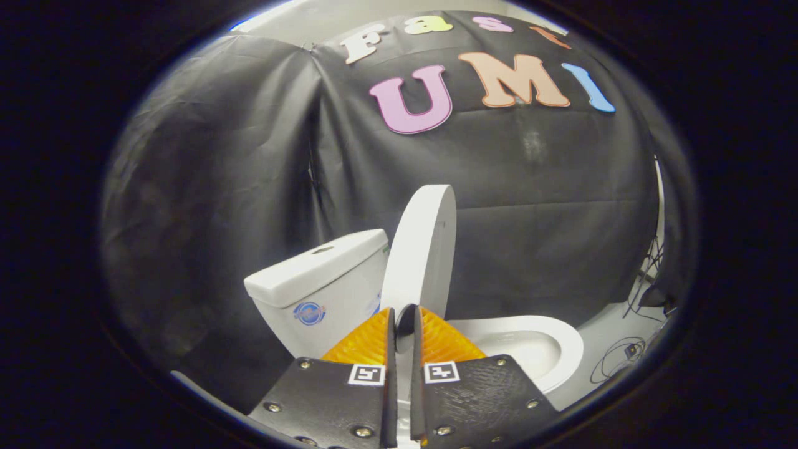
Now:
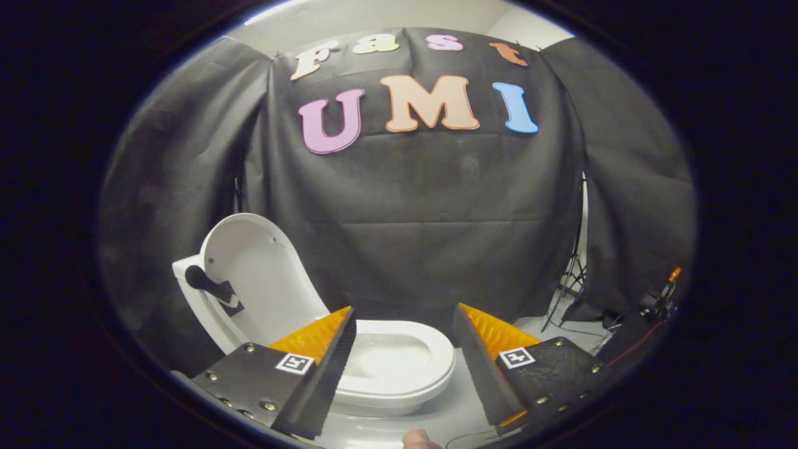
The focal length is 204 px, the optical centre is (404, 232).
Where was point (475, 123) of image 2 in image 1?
[566, 101]
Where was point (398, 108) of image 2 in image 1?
[489, 83]
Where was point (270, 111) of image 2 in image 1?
[332, 96]
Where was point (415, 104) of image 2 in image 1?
[504, 80]
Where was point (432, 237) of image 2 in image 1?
[547, 221]
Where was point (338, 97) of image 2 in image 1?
[415, 74]
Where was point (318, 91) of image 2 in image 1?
[387, 70]
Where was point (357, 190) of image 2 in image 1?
[462, 171]
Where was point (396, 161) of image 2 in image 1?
[501, 138]
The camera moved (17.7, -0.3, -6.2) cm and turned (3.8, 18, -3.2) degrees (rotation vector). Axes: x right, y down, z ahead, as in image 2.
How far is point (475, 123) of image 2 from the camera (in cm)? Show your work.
In image 1: (566, 101)
Lens distortion: too large to triangulate
Estimated depth ≈ 64.5 cm
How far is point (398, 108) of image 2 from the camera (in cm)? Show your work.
In image 1: (489, 83)
Lens distortion: too large to triangulate
Estimated depth ≈ 65.5 cm
